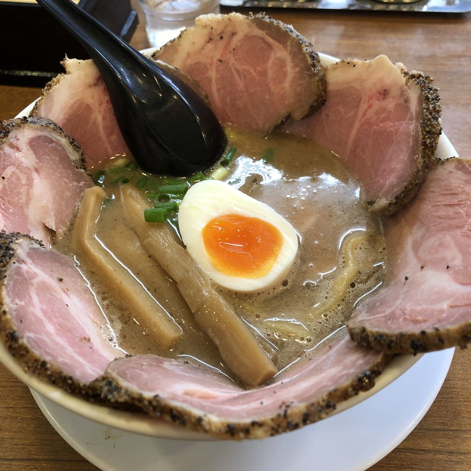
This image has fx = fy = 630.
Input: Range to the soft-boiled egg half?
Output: 27.3 centimeters
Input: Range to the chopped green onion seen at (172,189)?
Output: 30.2 centimeters
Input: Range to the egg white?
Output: 28.4 centimeters
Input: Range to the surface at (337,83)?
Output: 29.8 centimeters
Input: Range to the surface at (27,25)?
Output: 35.5 centimeters
